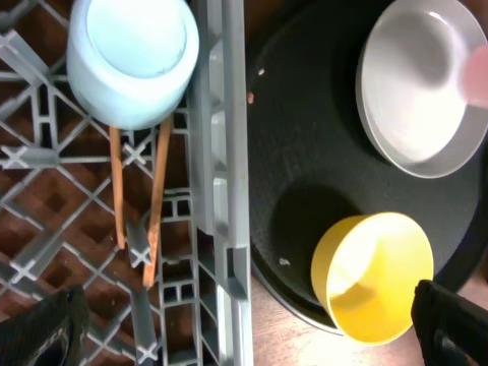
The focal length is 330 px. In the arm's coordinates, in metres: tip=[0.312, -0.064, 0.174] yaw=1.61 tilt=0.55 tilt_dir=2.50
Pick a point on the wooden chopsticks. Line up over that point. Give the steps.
Wooden chopsticks: pixel (157, 195)
Where the gripper would land: (172, 218)
Offset right in the picture ≈ -0.012 m
Offset up in the picture ≈ 0.018 m
Picture right, in the arm's axes = (cos(yaw), sin(yaw)) = (cos(1.61), sin(1.61)) = (-0.039, 0.999)
Picture up, in the arm's axes = (-sin(yaw), cos(yaw)) = (-0.999, -0.039)
Move = offset right × picture right + offset up × picture up = -0.012 × (-0.039, 0.999) + 0.018 × (-0.999, -0.039) = (-0.018, -0.013) m
Target = tip + move = (0.312, -0.064) + (-0.018, -0.013) = (0.294, -0.077) m
Length of the move = √((-0.018)² + (-0.013)²) = 0.022 m
Already lined up (within 0.02 m)? 0.022 ≥ 0.02, so no
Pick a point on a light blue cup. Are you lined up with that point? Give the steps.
Light blue cup: pixel (133, 56)
Where the gripper would land: (172, 218)
Offset right in the picture ≈ -0.029 m
Offset up in the picture ≈ 0.090 m
Picture right, in the arm's axes = (cos(yaw), sin(yaw)) = (cos(1.61), sin(1.61)) = (-0.039, 0.999)
Picture up, in the arm's axes = (-sin(yaw), cos(yaw)) = (-0.999, -0.039)
Move = offset right × picture right + offset up × picture up = -0.029 × (-0.039, 0.999) + 0.090 × (-0.999, -0.039) = (-0.089, -0.032) m
Target = tip + move = (0.312, -0.064) + (-0.089, -0.032) = (0.223, -0.096) m
Length of the move = √((-0.089)² + (-0.032)²) = 0.095 m
Lined up (within 0.02 m)? 0.095 ≥ 0.02, so no
